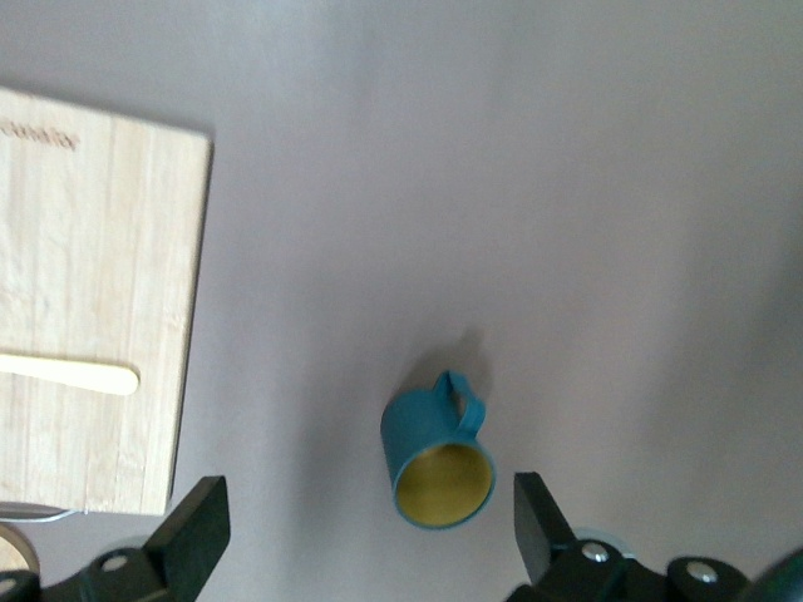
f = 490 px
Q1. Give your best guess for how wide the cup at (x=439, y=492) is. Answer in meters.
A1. 0.074

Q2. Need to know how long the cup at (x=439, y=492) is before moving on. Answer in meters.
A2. 0.111

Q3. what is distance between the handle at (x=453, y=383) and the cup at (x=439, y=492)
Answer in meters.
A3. 0.094

